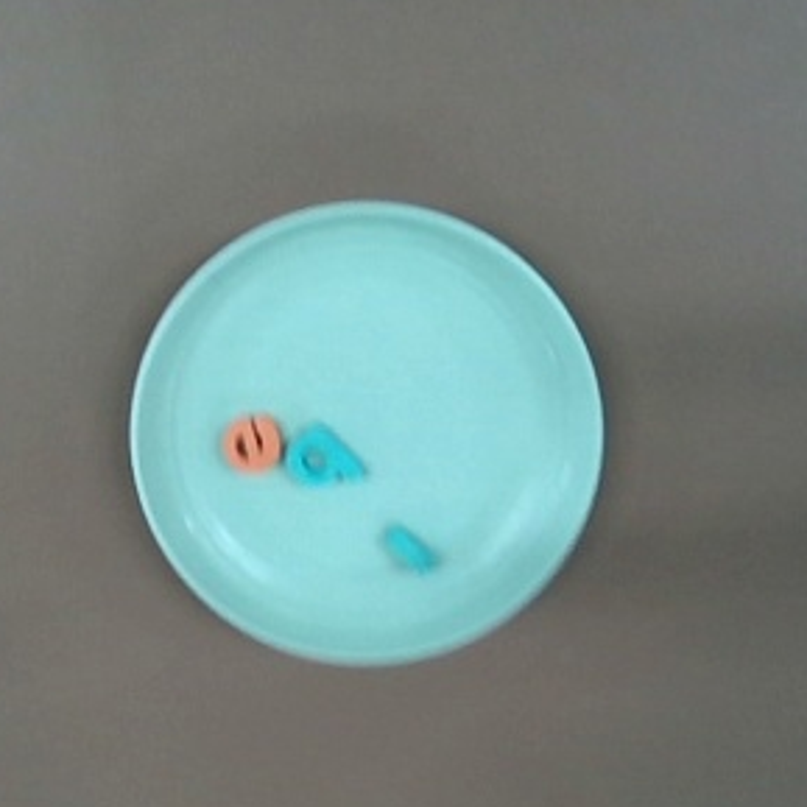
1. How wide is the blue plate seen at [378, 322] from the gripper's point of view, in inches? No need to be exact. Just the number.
8
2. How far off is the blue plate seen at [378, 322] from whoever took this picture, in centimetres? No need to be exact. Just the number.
46
